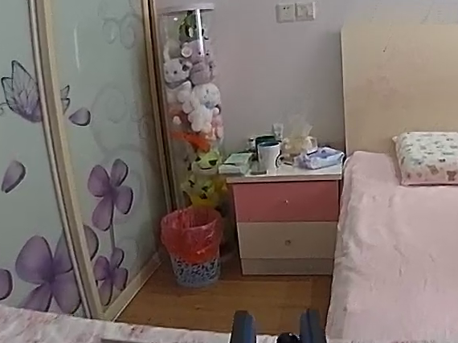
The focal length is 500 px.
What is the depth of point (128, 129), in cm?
207.8
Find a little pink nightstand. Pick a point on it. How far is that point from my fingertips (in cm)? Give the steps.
Where the fingertips would meet: pixel (281, 337), depth ≈ 12.9 cm
Little pink nightstand: pixel (285, 213), depth ≈ 205.2 cm
Ahead = object depth - fingertip depth = 205.2 - 12.9 = 192.3 cm
Right of the fingertips ≈ 3.2 cm
Down from the fingertips ≈ 1.5 cm
Distance = sqrt(ahead^2 + right^2 + down^2) = sqrt(192.3^2 + 3.2^2 + 1.5^2) = 192.3 cm
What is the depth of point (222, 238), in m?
2.275
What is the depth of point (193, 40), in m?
2.057
